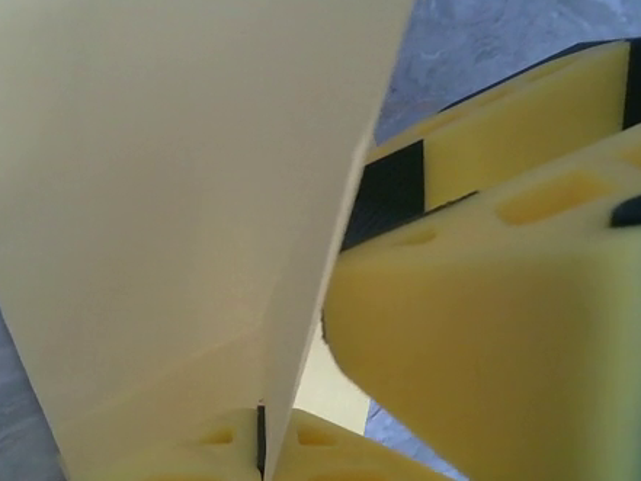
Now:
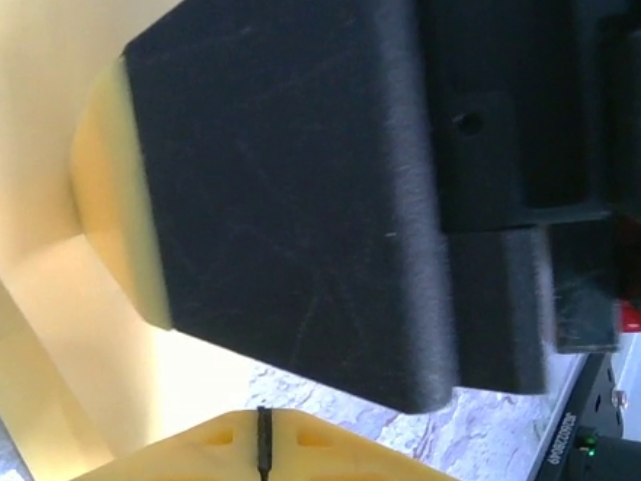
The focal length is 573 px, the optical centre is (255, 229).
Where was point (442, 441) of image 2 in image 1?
hidden
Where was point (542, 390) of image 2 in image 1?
moved
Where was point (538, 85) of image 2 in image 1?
out of view
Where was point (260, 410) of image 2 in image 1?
on the gripper
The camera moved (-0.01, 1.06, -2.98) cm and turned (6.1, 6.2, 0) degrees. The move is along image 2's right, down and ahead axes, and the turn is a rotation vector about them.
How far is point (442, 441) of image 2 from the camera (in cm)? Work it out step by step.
In image 1: hidden, so can't triangulate
Estimated depth ≈ 23.0 cm
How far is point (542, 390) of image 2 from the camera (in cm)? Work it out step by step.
In image 1: it moved, so can't triangulate
Estimated depth ≈ 6.8 cm
